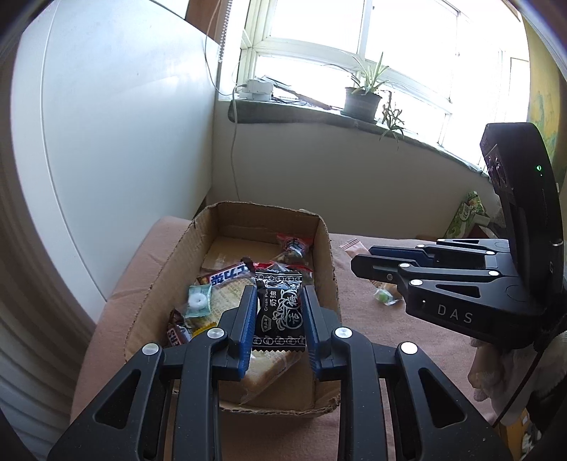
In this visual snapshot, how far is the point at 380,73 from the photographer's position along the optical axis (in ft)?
1.84

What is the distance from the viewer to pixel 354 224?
0.87 m

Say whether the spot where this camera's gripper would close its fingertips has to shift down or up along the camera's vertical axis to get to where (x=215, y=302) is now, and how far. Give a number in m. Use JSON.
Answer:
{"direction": "down", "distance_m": 0.031}

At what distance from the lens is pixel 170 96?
1.015 feet

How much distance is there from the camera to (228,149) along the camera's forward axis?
0.69 metres

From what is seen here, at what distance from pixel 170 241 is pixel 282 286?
265 mm

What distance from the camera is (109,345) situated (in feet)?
0.53

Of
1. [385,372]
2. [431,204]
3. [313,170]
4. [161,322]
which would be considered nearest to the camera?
[385,372]

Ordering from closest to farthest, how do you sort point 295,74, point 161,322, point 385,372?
point 385,372 < point 161,322 < point 295,74

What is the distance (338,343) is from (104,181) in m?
0.28

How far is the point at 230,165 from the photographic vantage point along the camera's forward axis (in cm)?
71.9

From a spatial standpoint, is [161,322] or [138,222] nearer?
[161,322]

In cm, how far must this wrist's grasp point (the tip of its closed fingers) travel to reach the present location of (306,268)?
14.3

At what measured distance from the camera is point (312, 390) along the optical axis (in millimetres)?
168

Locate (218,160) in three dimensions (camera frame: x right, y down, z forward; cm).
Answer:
(-21.3, -26.3, 70.9)

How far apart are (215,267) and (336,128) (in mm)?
612

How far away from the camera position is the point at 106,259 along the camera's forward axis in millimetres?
215

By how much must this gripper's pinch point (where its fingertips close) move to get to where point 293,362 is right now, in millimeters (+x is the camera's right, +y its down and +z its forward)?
(13, 76, 37)

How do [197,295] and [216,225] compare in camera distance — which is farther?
[216,225]

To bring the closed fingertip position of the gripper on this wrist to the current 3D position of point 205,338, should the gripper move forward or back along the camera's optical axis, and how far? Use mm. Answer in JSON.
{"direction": "back", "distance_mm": 56}

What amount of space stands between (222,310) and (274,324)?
10.4cm

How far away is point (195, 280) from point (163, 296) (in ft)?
0.24

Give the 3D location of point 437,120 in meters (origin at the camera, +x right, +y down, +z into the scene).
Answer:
(1.296, -0.947, 1.251)

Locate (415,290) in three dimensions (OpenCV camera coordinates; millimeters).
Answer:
(70, 28, 93)

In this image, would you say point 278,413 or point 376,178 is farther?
point 376,178

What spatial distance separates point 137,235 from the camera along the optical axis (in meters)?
0.30

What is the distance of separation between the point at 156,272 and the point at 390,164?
2.671 feet
